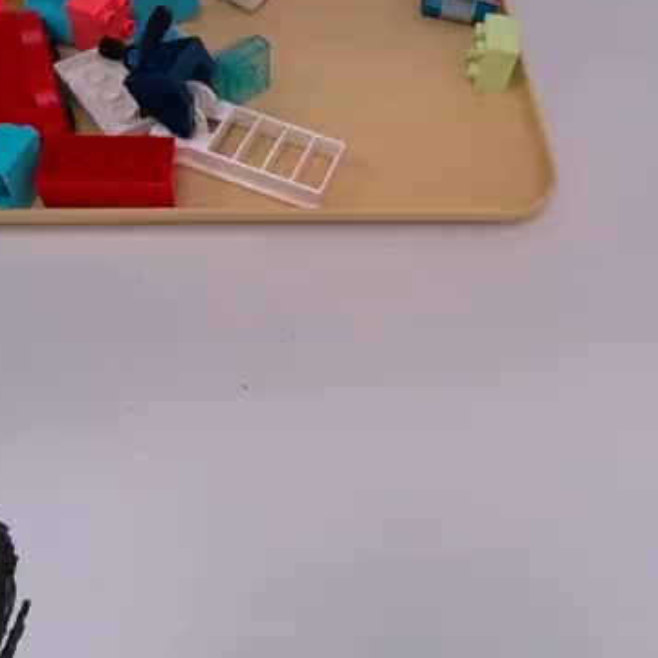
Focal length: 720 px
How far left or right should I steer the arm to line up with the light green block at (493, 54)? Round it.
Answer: 8 centimeters right
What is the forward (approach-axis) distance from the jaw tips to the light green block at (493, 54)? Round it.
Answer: 37 centimeters
